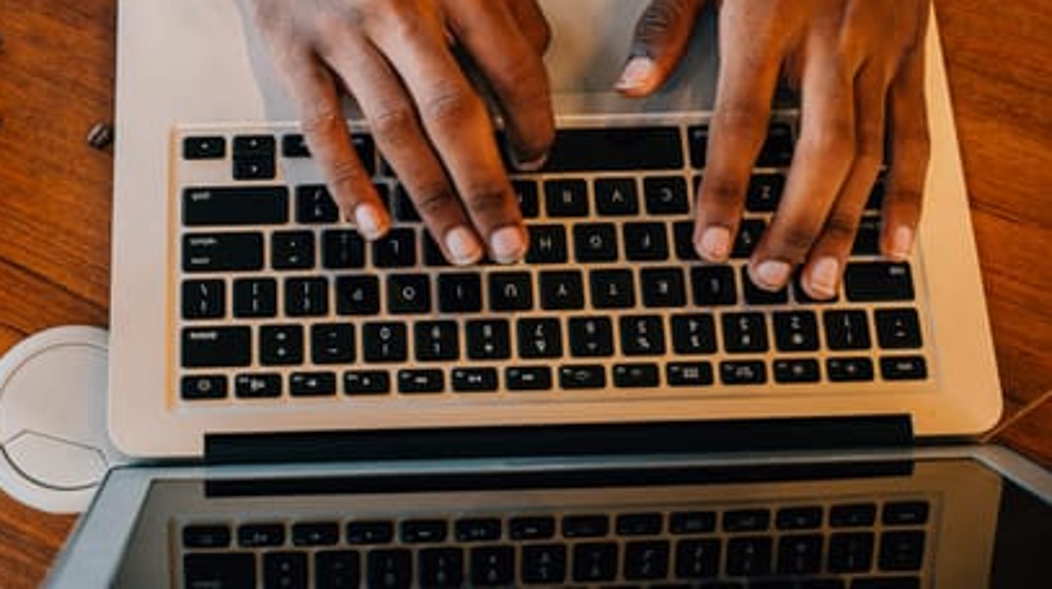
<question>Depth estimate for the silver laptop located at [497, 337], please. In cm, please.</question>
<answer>Looks like 69.3 centimeters.</answer>
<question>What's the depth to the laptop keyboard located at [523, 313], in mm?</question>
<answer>That's 695 millimeters.</answer>
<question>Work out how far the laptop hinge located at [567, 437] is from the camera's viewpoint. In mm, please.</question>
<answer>I'd say 684 millimeters.</answer>
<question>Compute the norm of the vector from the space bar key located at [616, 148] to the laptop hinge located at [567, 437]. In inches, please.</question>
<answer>Roughly 4.4 inches.</answer>
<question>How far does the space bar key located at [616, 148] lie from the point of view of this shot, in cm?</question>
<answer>Maybe 71.6 centimeters.</answer>
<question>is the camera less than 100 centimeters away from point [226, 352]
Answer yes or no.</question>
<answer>yes</answer>
